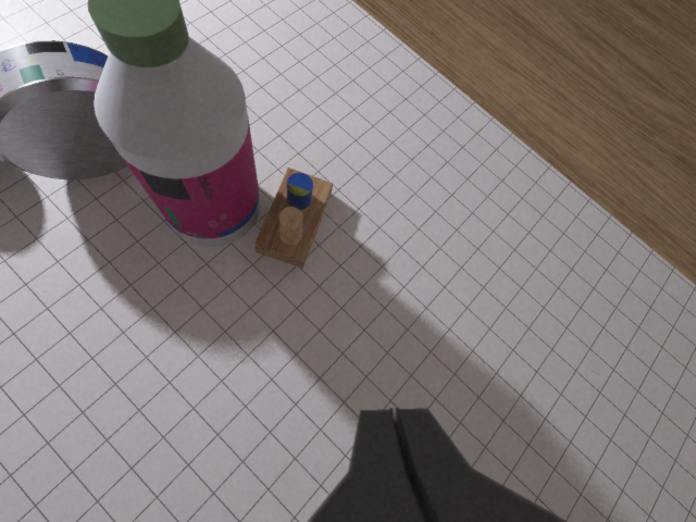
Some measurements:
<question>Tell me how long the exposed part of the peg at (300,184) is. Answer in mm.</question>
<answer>20 mm</answer>
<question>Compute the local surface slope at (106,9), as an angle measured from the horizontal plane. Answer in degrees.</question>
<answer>0 deg</answer>
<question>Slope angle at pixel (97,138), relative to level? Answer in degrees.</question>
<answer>90 deg</answer>
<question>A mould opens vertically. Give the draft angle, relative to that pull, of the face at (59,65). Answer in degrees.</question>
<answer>74 deg</answer>
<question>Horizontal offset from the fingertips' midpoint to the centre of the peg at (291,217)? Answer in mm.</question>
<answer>113 mm</answer>
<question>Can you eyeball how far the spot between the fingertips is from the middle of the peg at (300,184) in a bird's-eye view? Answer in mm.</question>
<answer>139 mm</answer>
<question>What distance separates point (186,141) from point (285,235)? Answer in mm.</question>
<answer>93 mm</answer>
